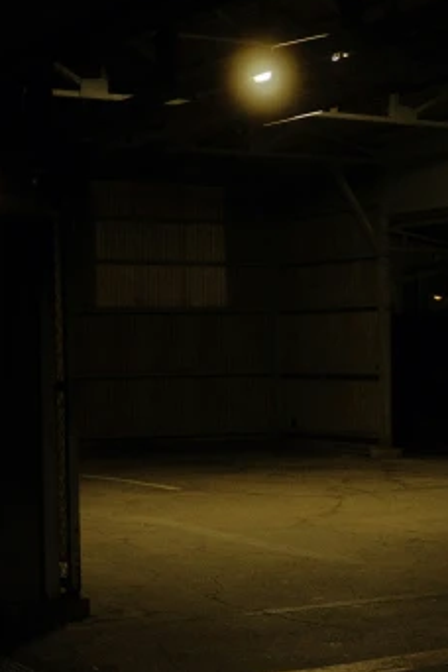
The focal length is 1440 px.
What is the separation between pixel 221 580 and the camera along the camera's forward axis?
1078 centimetres

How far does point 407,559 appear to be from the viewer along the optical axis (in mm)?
11660

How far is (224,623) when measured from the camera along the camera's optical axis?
9.17m

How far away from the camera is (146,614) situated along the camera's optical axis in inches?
376

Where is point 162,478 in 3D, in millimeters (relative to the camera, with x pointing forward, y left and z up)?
(19093, 820, -1877)

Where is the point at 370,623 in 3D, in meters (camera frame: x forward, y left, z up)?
(9.08, -0.93, -1.83)

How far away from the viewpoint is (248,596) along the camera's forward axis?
10.1m

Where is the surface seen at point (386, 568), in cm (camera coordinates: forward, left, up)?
(1121, -127, -182)

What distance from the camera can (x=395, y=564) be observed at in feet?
37.3

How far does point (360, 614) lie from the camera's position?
9386 millimetres

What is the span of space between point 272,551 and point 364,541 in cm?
98

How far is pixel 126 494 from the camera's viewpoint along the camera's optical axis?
1714cm

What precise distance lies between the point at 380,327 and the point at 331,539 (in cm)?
858

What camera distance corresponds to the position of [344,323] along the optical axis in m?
22.3

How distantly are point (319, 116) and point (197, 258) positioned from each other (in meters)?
7.28
